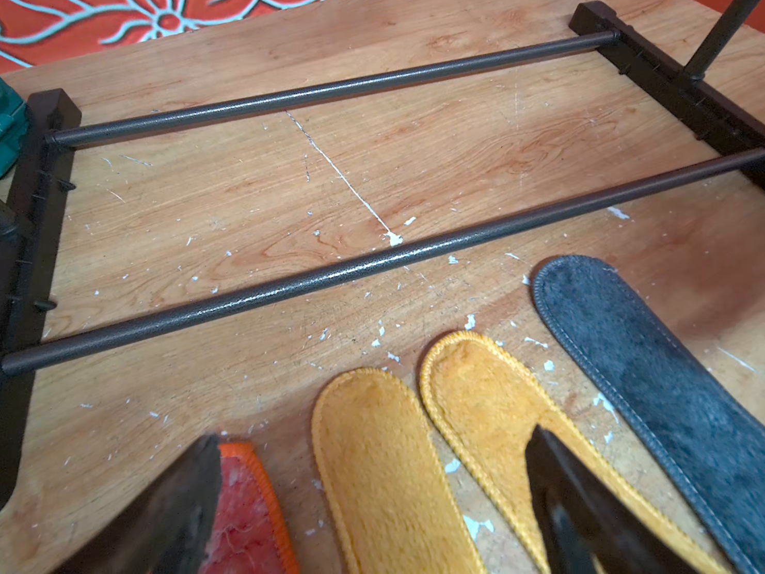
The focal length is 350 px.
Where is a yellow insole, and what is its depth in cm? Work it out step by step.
Position in the image: (394, 510)
Endpoints: (329, 505), (439, 462)
Size in the image = √((439 − 329)² + (505 − 462)²) = 118 px
Physical size ≈ 5.8 cm
Distance from the camera = focal length × physical size ÷ size in the image = 350 × 5.8 ÷ 118 = 17.2 cm
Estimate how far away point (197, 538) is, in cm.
8.4
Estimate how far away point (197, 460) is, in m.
0.084
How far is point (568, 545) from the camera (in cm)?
7.9
